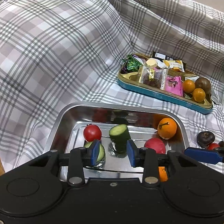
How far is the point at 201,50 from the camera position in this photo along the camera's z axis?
0.365 m

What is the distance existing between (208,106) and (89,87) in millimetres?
340

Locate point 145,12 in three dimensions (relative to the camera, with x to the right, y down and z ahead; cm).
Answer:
(11.0, -33.4, 32.6)

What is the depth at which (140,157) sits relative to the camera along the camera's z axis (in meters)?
0.099

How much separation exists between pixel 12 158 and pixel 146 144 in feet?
0.922

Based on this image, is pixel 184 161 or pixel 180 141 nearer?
pixel 184 161

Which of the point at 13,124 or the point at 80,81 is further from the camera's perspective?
the point at 80,81

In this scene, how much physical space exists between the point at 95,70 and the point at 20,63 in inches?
8.14

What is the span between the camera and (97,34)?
1.051ft

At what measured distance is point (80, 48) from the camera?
28.8cm

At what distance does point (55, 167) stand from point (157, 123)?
233 millimetres

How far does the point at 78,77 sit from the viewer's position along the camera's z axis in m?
0.306

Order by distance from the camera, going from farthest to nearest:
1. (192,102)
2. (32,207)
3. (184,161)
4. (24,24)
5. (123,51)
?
(123,51)
(192,102)
(24,24)
(184,161)
(32,207)

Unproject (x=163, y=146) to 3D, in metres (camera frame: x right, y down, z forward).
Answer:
(0.088, 0.059, 0.202)

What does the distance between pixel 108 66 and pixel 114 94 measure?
102mm

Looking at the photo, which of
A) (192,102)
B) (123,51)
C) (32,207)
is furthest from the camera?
(123,51)

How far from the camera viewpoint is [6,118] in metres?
0.188

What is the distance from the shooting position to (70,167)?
0.234ft

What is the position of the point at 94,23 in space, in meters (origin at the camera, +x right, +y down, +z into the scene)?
(-0.052, -0.255, 0.304)

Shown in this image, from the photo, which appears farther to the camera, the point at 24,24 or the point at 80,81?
the point at 80,81

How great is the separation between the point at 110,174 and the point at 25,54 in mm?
281

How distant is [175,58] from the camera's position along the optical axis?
418mm

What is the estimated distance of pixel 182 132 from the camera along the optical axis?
22.6 cm
